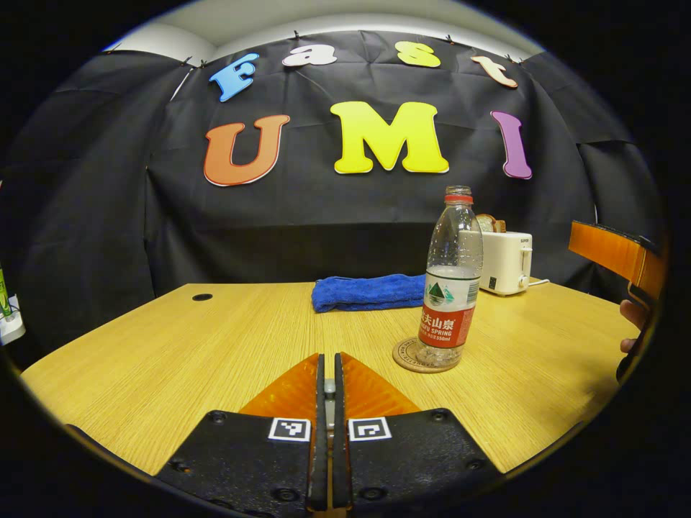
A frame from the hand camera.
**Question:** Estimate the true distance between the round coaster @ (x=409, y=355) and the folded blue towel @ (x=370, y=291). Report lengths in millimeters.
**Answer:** 212 mm.

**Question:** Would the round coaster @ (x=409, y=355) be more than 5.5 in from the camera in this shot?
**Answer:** Yep.

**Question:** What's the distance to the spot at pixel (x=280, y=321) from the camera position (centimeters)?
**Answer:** 37.9 cm.

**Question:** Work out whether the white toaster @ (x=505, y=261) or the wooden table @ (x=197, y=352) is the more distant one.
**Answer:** The white toaster.

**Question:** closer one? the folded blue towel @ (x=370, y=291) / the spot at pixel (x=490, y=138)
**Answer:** The folded blue towel @ (x=370, y=291).

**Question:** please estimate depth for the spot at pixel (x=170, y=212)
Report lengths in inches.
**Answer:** 23.9 in.

